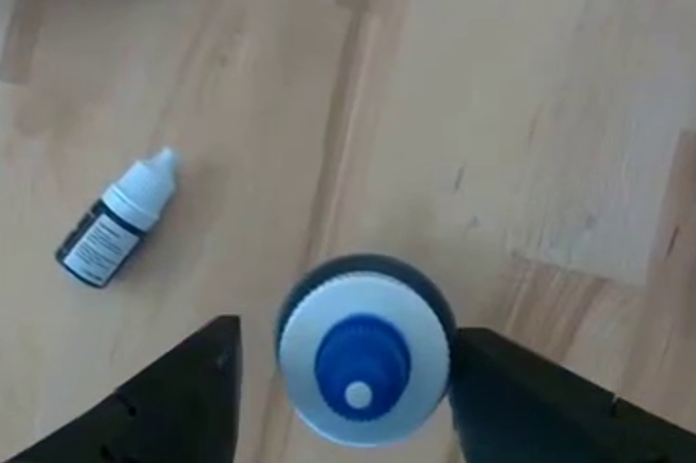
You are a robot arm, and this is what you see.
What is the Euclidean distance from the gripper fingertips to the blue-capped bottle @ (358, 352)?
12 mm
